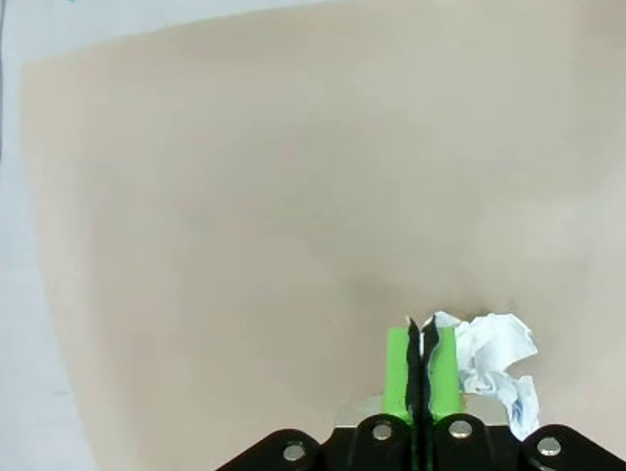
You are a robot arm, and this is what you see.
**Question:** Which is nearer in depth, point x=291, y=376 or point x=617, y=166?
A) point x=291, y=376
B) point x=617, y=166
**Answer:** B

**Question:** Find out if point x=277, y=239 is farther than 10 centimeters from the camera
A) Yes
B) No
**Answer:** A

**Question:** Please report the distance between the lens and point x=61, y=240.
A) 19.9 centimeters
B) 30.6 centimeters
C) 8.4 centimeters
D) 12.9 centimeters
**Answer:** A

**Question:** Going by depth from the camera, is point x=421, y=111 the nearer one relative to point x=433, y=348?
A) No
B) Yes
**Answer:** A

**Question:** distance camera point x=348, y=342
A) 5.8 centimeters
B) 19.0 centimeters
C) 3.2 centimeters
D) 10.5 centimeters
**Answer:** B

